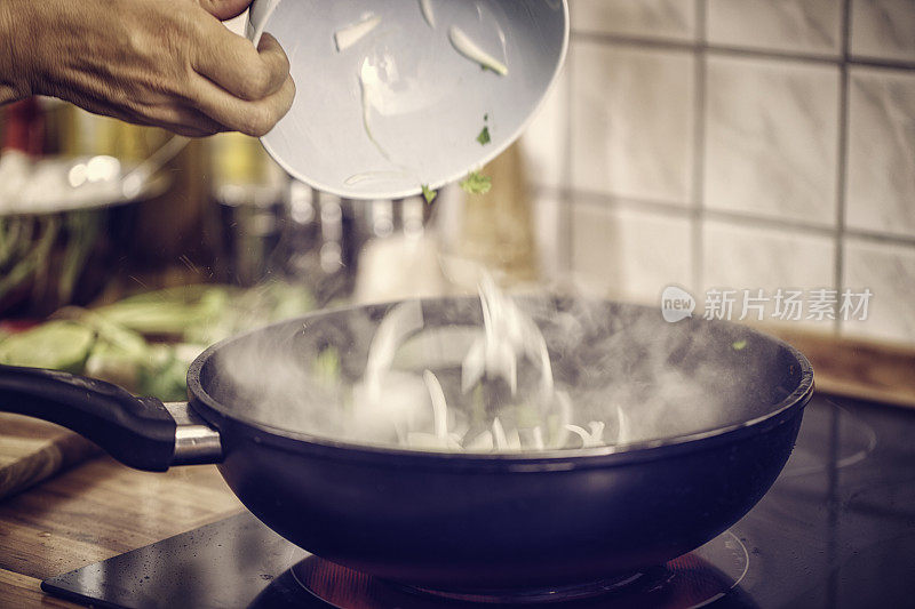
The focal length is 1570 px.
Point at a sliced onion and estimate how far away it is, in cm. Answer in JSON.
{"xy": [437, 405], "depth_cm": 82.8}
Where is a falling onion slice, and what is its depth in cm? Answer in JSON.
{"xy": [368, 102], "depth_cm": 75.9}
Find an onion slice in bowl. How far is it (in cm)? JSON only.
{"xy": [475, 51], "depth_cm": 76.3}
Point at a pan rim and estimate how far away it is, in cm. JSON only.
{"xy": [499, 458], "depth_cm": 59.4}
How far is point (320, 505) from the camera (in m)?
0.624
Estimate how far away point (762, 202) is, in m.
1.094
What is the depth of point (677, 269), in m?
1.167
